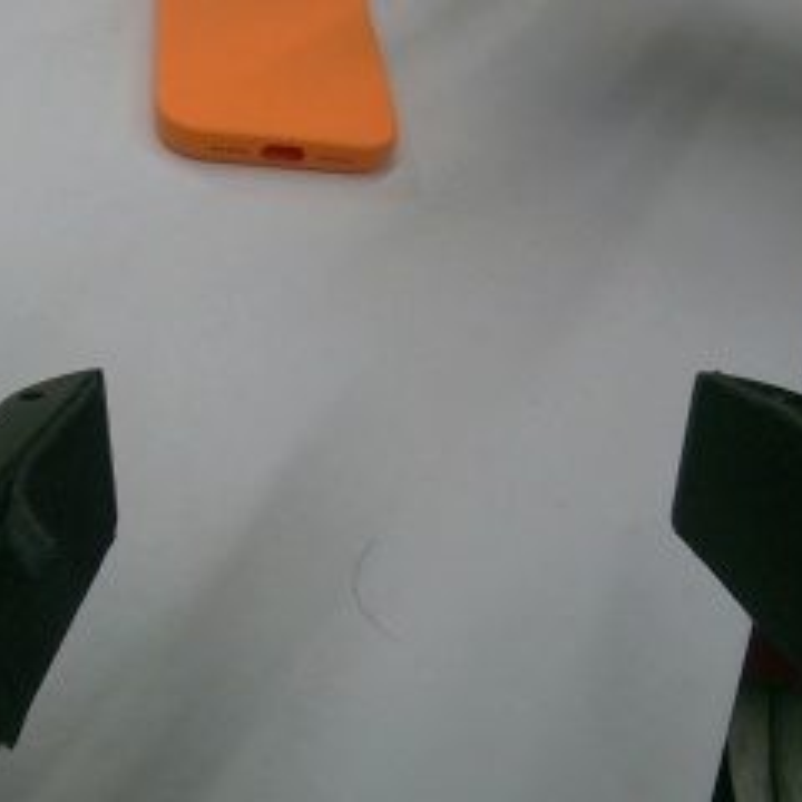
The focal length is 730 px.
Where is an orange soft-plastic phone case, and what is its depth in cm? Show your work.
Pixel: (269, 78)
Edge pixels: (158, 85), (385, 85)
Apparent size = 385 - 158 = 227 px
Physical size ≈ 7.4 cm
Distance = focal length · physical size / apparent size = 730 · 7.4 / 227 = 23.8 cm
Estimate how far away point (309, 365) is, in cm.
18.5
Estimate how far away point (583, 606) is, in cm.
16.5
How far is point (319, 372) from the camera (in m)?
0.185
